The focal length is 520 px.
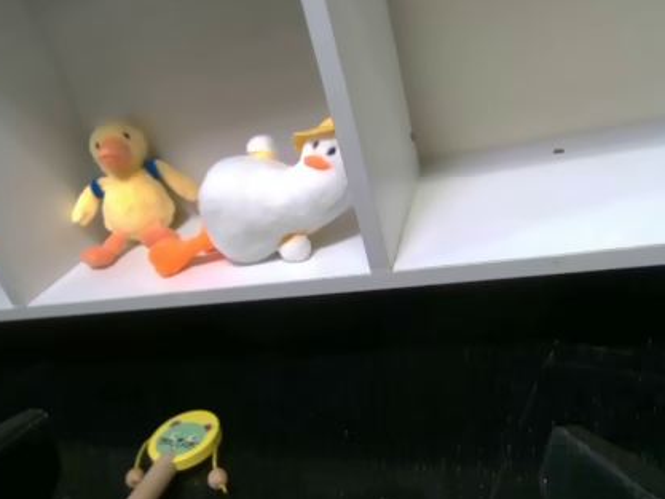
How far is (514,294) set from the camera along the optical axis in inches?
16.39

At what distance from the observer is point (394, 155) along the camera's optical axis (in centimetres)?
37.3

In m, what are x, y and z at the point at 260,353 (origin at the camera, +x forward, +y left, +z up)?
(0.433, 0.060, -0.087)

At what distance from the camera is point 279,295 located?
0.349 m

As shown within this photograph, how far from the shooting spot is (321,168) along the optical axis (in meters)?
0.343

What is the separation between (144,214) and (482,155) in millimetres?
302

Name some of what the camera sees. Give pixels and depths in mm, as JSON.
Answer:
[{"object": "small yellow rattle drum", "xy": [174, 453], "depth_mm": 327}]

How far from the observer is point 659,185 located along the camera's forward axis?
334 millimetres

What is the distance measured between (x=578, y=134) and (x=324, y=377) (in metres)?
0.290

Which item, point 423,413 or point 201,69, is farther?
point 201,69

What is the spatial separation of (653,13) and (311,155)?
0.278 m

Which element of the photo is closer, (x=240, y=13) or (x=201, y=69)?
(x=240, y=13)

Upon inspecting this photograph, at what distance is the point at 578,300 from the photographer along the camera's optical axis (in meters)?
0.388

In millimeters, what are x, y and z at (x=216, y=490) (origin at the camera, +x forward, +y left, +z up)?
(311, 71, -147)

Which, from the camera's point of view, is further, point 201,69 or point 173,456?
point 201,69

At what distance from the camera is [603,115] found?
1.443 feet

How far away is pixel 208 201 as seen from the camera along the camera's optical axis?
365 mm

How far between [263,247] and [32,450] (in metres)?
0.285
